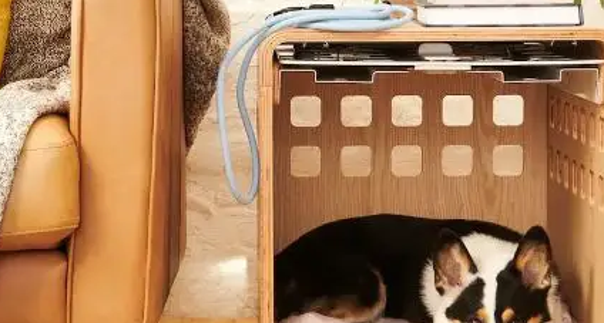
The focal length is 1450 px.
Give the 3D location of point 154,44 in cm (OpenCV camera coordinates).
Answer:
(-20, -16, 200)

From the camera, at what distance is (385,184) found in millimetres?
2571

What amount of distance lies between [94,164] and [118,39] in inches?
7.0

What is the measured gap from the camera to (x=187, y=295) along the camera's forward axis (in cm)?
304

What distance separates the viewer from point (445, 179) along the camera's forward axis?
2.58 m

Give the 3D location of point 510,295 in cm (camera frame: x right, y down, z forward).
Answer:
(30, 20, 216)

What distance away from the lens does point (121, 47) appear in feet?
6.52

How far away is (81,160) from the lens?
2.00 m

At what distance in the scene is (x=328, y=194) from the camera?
257 centimetres

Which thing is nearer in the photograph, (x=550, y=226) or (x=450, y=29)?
(x=450, y=29)

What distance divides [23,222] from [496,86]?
1.00 meters

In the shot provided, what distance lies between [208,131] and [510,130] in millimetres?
703

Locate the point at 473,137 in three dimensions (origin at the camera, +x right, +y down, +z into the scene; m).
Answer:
(0.30, -0.04, 2.56)

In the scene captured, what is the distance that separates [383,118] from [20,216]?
818 millimetres

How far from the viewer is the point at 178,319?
3.02 metres

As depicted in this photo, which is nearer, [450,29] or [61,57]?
[450,29]

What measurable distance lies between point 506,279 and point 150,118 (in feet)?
1.93

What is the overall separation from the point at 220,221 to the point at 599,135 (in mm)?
1065

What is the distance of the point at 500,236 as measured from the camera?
91.6 inches

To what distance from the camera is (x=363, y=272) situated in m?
2.35
